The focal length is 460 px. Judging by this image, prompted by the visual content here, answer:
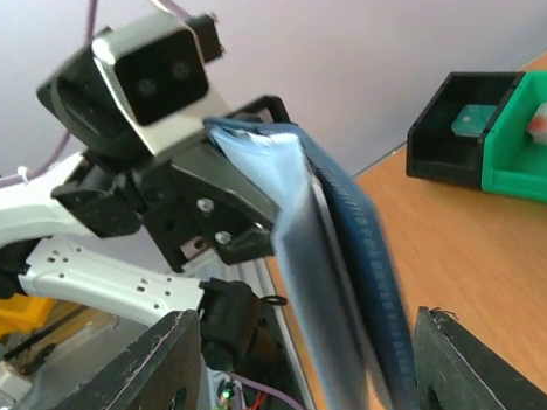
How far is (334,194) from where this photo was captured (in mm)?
106

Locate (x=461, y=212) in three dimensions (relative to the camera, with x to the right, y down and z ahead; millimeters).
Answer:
(255, 10, 612)

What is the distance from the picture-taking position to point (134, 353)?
75 millimetres

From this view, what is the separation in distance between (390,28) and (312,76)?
15.0cm

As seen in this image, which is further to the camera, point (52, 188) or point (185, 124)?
point (52, 188)

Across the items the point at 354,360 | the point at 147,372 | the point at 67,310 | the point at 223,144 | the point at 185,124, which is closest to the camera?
the point at 147,372

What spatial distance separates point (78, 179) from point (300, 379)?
363mm

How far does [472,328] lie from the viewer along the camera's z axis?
0.501 meters

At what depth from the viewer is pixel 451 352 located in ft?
0.244

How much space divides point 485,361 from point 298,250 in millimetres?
40

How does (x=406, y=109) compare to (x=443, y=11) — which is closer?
(x=443, y=11)

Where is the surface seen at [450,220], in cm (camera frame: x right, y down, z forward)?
(24.1, 2.1, 61.3)

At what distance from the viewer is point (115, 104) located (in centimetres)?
28.9

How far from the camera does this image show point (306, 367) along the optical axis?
23.06 inches

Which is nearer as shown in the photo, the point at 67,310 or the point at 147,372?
the point at 147,372

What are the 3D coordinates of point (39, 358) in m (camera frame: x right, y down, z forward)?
(-0.439, 0.286, 0.909)

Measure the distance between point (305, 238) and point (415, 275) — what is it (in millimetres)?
528

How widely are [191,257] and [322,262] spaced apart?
175 millimetres

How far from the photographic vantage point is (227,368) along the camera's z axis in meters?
0.537

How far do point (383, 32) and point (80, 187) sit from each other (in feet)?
1.836

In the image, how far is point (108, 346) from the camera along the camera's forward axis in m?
0.828

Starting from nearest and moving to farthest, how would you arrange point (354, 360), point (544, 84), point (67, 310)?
1. point (354, 360)
2. point (544, 84)
3. point (67, 310)

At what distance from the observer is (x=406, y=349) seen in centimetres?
10.7
